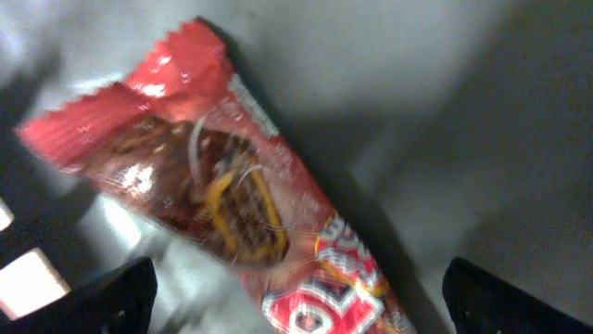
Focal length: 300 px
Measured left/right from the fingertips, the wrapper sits 31 mm to the left.
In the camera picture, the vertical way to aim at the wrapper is up.
